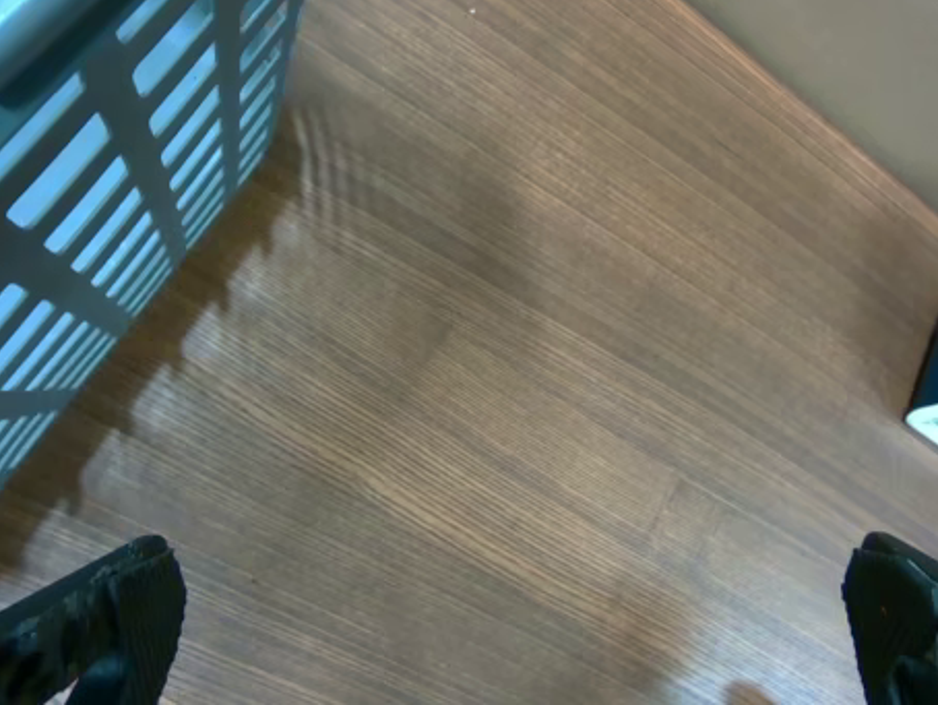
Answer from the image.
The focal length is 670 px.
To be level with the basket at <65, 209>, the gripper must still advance 8 centimetres.
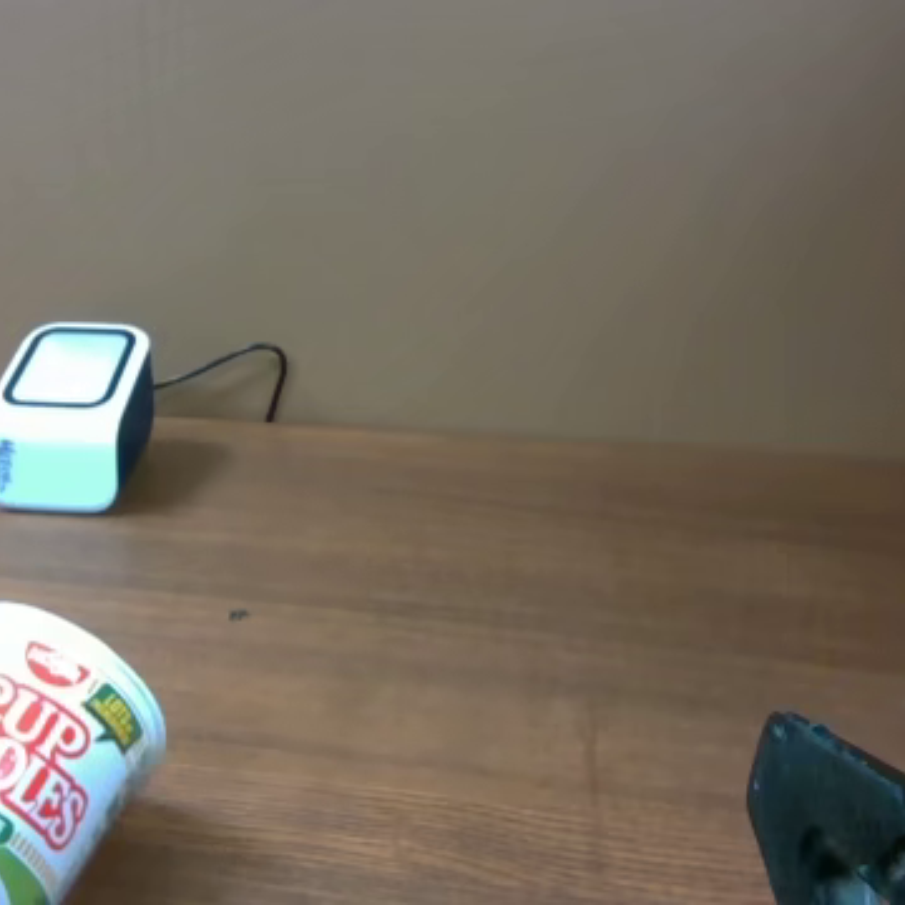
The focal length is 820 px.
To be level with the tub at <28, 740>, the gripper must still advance 11 centimetres.
